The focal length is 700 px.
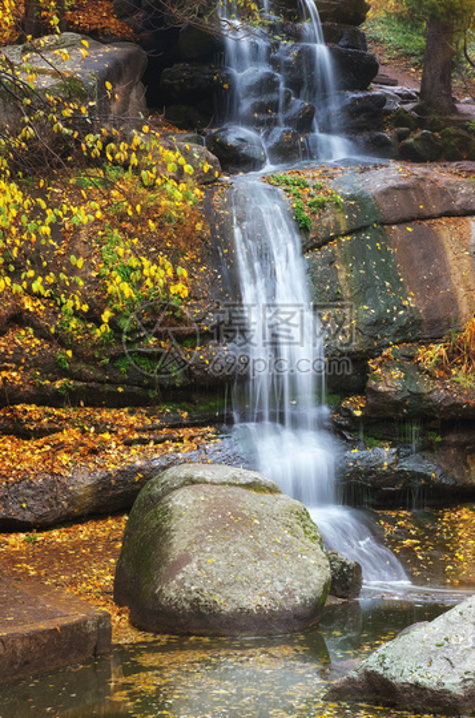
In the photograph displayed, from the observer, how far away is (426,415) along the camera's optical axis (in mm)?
9578

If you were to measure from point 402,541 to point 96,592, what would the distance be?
380cm

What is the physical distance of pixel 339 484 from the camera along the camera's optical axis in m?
9.26

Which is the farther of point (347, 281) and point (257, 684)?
point (347, 281)

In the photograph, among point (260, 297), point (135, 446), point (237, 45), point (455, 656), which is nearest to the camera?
point (455, 656)

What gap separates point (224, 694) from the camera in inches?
166

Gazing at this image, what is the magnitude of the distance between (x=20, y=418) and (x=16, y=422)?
0.22ft

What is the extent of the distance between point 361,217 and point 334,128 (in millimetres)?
5920

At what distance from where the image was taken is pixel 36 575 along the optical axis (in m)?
6.48

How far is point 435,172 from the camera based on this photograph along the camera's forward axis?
12.7 metres

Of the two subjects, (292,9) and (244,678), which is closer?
(244,678)

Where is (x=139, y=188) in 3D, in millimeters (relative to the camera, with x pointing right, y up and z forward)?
(-1509, 2621, 10689)

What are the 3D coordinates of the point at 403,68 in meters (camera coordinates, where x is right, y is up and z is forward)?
(5.58, 9.75, 23.27)

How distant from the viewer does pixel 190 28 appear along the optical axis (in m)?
14.8

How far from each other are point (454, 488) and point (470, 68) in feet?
55.2

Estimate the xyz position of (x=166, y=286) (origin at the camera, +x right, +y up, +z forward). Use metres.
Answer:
(-1.00, 1.03, 9.91)

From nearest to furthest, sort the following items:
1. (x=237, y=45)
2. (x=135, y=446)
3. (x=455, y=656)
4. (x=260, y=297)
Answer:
(x=455, y=656) → (x=135, y=446) → (x=260, y=297) → (x=237, y=45)

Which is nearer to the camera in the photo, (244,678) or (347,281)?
(244,678)

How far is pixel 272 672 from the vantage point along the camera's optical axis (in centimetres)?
462

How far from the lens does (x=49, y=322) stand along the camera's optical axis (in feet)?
30.6

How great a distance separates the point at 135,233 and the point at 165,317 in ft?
4.94

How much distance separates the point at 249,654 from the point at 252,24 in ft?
43.1

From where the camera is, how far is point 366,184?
11522 mm
